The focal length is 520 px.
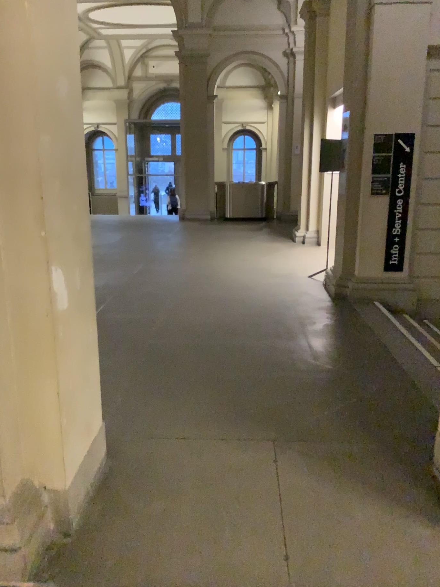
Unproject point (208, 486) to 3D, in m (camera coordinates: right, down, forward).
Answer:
(-0.06, 0.95, 2.57)

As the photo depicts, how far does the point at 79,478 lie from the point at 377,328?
342 centimetres

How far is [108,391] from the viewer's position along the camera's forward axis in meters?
3.59

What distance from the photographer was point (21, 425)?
6.82 ft

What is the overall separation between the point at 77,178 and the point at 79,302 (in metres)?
0.55

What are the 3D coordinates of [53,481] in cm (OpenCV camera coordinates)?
(-70, 79, 219)

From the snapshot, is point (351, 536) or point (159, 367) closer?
point (351, 536)

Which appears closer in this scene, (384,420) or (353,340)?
(384,420)

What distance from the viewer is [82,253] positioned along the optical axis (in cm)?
235

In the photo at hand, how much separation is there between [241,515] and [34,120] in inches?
73.4

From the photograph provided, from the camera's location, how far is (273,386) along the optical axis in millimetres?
3670

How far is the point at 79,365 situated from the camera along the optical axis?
2313mm

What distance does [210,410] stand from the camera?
10.9 ft

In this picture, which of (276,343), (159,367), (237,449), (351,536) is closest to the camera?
(351,536)

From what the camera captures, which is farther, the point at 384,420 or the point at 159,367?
the point at 159,367

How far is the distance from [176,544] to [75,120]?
187cm

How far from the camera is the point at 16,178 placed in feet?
6.08

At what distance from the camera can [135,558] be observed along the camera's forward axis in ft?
6.88

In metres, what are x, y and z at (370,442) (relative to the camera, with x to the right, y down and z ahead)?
(0.85, 0.84, 2.95)

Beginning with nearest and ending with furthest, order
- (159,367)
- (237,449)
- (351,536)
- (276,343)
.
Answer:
1. (351,536)
2. (237,449)
3. (159,367)
4. (276,343)

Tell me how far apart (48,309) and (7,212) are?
1.30 ft

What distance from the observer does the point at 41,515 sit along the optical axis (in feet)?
6.83

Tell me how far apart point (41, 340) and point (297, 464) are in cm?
151
